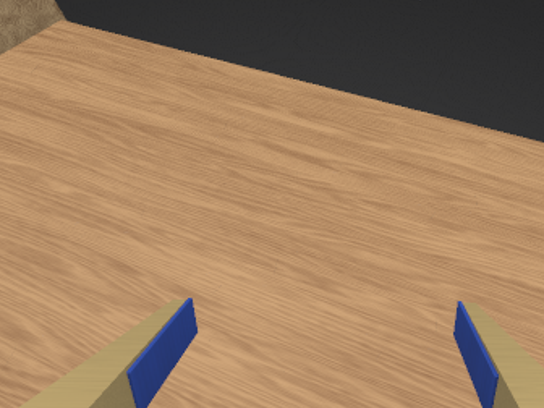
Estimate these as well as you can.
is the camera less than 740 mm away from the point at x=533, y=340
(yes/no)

yes

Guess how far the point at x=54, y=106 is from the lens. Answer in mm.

854

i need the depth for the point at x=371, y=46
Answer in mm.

2595

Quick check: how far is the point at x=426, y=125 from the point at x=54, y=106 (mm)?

695

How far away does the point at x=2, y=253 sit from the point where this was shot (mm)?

626

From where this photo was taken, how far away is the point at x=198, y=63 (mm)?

894

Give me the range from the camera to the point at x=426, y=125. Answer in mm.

665

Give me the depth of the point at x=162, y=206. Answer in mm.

636

